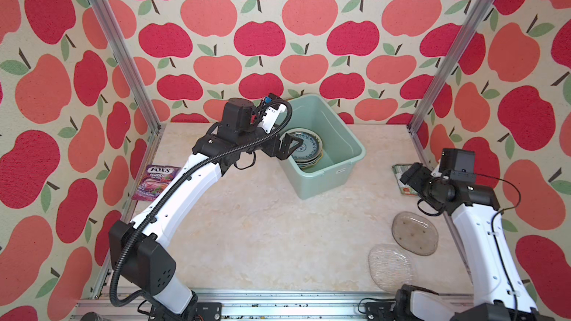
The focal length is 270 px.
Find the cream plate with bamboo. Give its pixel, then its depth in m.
(316, 161), 1.073 m
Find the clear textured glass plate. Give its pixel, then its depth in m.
(377, 260), 0.854 m
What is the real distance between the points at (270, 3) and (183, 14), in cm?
29.4
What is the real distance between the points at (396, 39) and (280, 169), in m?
0.64
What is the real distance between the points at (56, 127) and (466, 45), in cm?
129.6
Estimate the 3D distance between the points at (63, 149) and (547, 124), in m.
1.23
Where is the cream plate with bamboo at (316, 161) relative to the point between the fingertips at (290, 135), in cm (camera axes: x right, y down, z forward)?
12.8, 8.4, 32.2
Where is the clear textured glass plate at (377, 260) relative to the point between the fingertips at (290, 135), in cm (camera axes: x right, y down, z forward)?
28.4, 39.0, 10.3
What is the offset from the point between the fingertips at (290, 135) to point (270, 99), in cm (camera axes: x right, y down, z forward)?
-5.6, -8.0, -10.8
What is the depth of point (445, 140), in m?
1.02
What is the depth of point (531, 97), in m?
0.70
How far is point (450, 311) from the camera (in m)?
0.51
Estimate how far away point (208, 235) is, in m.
0.91
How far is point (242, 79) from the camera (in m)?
1.10
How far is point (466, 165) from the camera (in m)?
0.58
